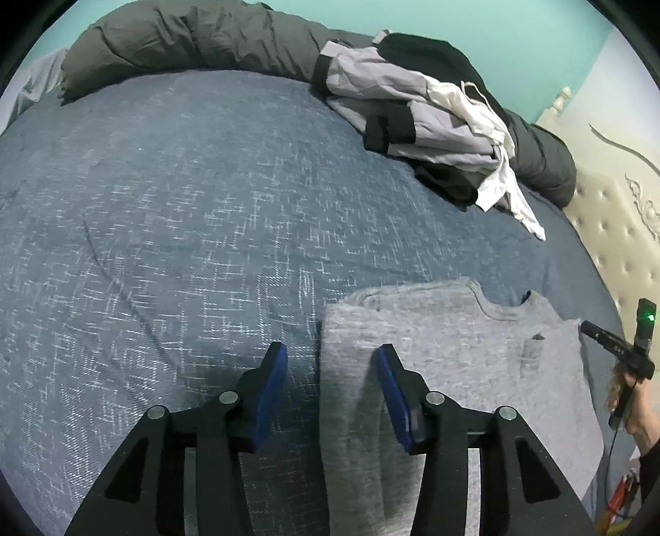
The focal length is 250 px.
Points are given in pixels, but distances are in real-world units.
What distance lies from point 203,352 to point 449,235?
29.2 centimetres

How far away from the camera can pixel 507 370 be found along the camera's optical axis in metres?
0.184

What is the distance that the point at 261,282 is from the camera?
168mm

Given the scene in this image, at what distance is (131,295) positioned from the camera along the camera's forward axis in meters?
0.127

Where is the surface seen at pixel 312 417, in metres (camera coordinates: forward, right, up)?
(0.133, -0.010, -0.079)

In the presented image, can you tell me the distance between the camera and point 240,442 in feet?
0.198

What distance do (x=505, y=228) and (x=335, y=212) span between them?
372 millimetres

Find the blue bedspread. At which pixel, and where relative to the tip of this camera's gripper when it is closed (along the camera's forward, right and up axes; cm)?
(198, 215), offset (4.7, -10.3, 8.7)

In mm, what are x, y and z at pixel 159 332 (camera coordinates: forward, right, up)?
(125, -100, -31)

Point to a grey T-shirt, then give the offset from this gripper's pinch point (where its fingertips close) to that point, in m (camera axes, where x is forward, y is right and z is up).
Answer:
[462, 355], offset (0.046, 0.106, -0.024)

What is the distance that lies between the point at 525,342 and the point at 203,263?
12.18 inches

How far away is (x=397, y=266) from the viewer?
22.4cm

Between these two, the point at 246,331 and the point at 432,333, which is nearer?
the point at 246,331

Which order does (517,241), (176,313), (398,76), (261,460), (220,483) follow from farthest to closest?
(517,241)
(398,76)
(176,313)
(261,460)
(220,483)

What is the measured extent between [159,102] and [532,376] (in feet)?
1.973

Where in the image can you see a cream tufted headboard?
[619,231]

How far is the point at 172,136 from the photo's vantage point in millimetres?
218

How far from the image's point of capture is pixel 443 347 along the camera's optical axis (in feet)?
0.573

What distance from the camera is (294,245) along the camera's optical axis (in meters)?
0.195

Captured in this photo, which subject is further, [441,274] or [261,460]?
[441,274]
